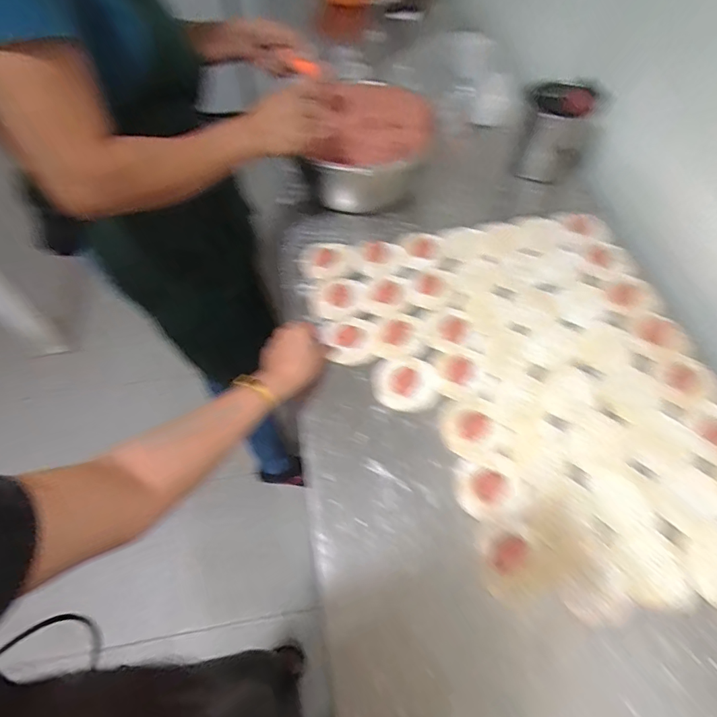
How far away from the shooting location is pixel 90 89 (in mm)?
636

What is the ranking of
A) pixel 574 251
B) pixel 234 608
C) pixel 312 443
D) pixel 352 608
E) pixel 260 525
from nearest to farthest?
pixel 352 608 → pixel 312 443 → pixel 574 251 → pixel 234 608 → pixel 260 525

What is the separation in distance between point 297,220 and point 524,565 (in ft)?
2.143

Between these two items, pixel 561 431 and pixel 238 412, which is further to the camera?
pixel 561 431

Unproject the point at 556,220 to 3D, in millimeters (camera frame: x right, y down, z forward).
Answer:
(363, -254, 789)

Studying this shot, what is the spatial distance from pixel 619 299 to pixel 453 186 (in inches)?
14.28

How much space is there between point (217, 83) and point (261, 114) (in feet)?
0.959

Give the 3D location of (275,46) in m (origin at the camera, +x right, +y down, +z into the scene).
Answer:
(-0.146, -0.549, 0.758)

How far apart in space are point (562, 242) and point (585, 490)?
425 millimetres

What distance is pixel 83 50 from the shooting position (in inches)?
20.48

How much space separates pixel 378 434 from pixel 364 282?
260mm

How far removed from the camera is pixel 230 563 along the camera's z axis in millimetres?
1185

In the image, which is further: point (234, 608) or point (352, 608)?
point (234, 608)

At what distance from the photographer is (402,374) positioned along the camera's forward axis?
23.84 inches

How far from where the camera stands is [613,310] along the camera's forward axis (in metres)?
0.669

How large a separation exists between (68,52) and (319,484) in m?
0.590

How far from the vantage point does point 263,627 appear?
1107 mm

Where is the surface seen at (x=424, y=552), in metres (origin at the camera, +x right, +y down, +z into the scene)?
(0.075, 0.221, 0.490)

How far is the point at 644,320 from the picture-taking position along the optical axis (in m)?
0.658

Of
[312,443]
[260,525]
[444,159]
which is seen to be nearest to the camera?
[312,443]

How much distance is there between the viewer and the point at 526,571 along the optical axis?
0.471 metres

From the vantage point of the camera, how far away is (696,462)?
53.6 centimetres
